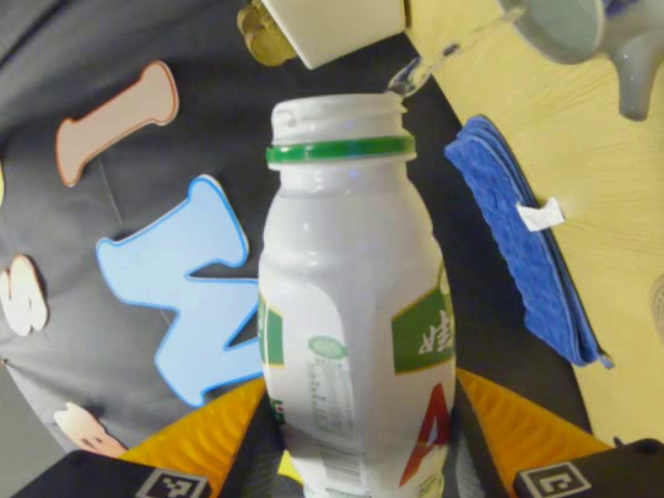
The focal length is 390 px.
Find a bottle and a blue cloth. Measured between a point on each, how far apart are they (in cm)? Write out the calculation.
Bottle: at (352, 282), depth ≈ 8.9 cm
Blue cloth: at (479, 153), depth ≈ 45.1 cm
Offset across the image ≈ 17.4 cm
Depth offset = 45.1 - 8.9 = 36.2 cm
Total distance = sqrt(offset across the image^2 + depth offset^2) = sqrt(17.4^2 + 36.2^2) = 40.2 cm
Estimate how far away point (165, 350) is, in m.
0.60
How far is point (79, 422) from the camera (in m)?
0.62
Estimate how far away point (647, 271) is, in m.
0.24
